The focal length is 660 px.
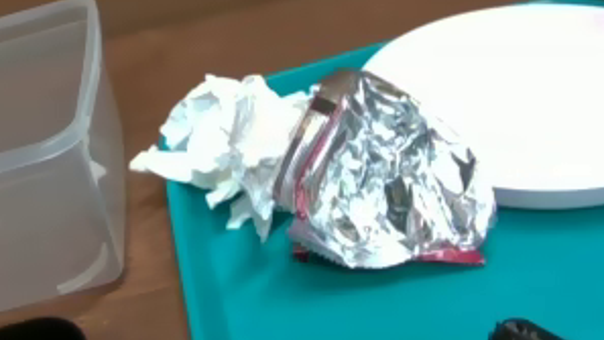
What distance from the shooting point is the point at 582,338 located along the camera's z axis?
282mm

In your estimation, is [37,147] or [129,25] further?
[129,25]

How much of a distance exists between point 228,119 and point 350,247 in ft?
0.315

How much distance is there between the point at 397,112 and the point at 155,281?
0.147 metres

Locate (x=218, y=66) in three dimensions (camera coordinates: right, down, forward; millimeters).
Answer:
(-66, -82, 514)

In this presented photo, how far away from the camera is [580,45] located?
1.418ft

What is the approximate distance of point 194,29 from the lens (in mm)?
575

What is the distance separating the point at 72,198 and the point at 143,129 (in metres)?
0.171

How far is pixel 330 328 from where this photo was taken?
29.8 cm

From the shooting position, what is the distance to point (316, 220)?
0.308 m

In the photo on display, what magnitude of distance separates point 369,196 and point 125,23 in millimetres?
382

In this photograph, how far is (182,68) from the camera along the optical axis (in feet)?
1.711

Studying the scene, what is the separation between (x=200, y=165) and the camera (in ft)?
1.168

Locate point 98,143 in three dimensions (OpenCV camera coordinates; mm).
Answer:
(-98, -12, 307)

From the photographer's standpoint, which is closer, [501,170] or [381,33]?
[501,170]

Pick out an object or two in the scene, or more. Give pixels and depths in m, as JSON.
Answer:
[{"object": "white plate", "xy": [558, 98], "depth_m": 0.401}, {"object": "foil wrapper", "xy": [385, 182], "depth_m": 0.316}]

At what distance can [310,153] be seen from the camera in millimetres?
314
